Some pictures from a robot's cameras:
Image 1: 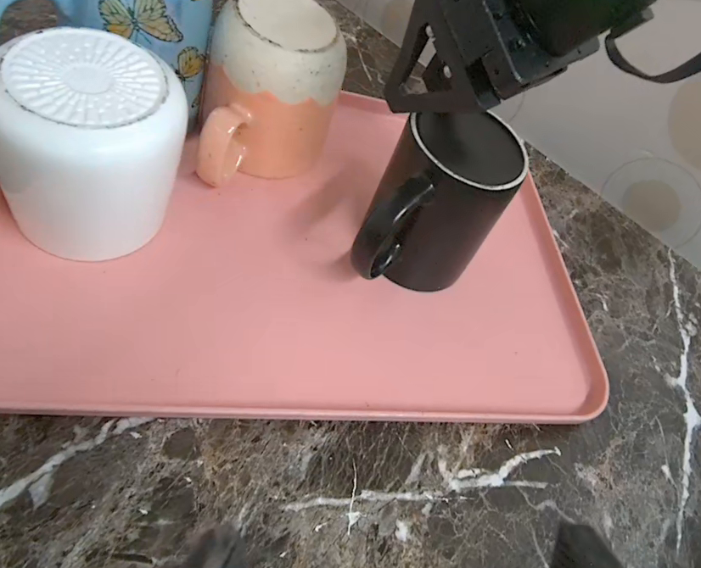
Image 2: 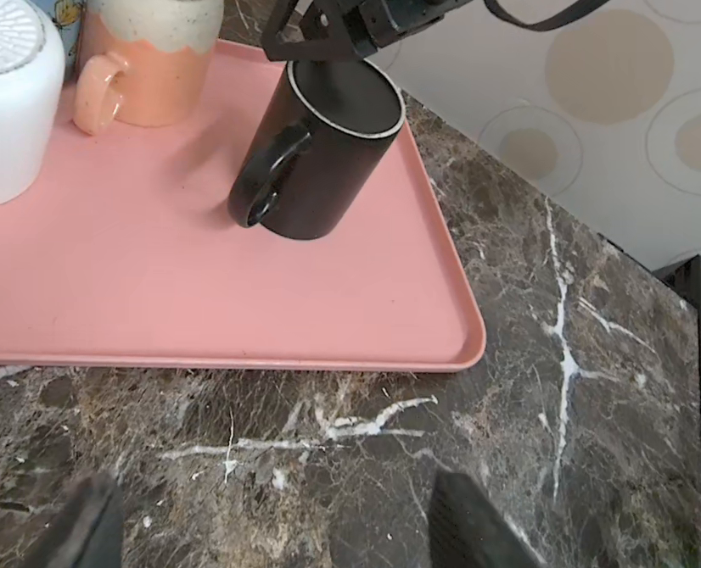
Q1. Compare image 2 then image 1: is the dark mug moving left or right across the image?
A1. Right

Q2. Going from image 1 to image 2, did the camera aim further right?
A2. Yes

